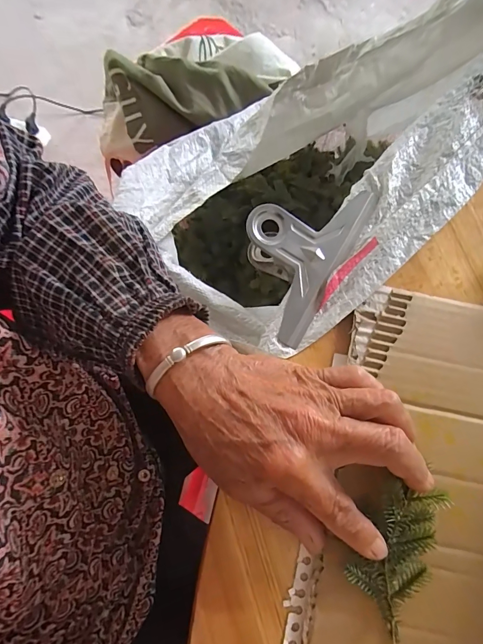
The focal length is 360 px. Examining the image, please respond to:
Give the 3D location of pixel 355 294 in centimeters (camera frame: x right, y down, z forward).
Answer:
(7.7, -1.6, 23.7)

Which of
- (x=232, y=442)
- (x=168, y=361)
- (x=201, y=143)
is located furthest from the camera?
(x=201, y=143)

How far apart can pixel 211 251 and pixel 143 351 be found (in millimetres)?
329

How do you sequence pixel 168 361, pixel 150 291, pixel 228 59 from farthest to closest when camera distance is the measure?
pixel 228 59 → pixel 150 291 → pixel 168 361

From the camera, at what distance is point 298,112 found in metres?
0.446

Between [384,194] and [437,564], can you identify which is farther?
[384,194]

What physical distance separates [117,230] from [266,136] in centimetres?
29.8

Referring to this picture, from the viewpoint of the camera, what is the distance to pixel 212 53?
2.025 ft

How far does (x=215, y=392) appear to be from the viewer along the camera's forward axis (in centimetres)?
19.1

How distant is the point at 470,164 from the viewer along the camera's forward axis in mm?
257

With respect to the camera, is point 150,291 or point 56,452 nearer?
point 150,291

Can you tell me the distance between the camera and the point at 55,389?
0.285 metres

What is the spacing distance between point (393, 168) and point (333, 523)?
24.4cm

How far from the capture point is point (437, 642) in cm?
17.1

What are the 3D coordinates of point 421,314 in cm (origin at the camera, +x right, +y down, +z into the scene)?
(12.0, -0.4, 23.0)

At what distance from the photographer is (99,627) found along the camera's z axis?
0.338 m

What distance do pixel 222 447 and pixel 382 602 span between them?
0.405ft

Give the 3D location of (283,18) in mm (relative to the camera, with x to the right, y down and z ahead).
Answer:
(155, -993, 1318)

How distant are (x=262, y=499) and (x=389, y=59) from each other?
438 millimetres

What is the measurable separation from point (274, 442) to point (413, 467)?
0.075 meters

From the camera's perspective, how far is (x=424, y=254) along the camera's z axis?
0.823 ft

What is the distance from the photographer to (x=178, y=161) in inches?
17.92

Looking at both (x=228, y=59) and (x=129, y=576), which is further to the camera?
(x=228, y=59)
